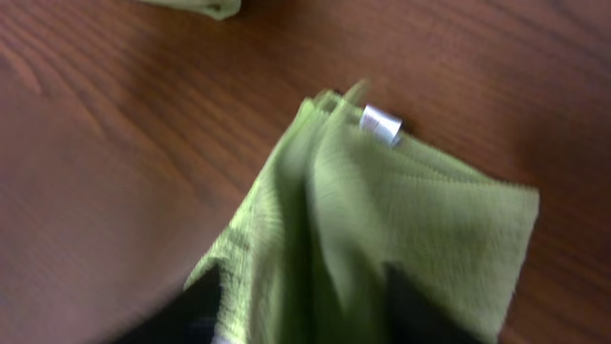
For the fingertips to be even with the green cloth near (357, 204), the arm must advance 3.0 inches.
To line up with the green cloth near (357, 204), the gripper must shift right.
